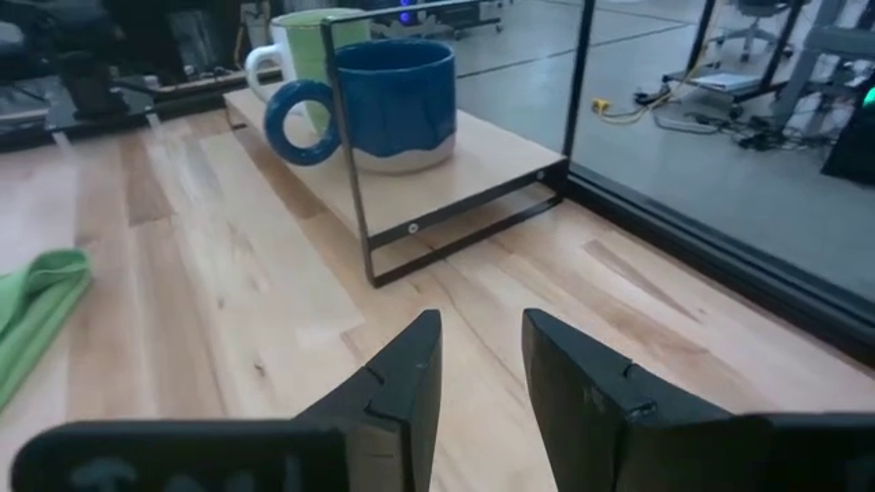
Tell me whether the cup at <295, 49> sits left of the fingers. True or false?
True.

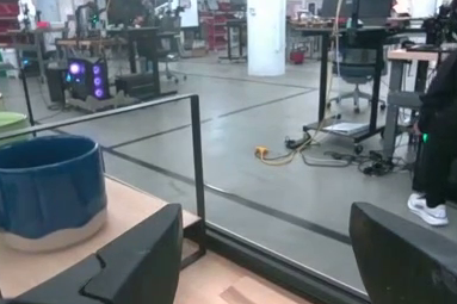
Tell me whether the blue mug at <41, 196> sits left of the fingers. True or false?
True.

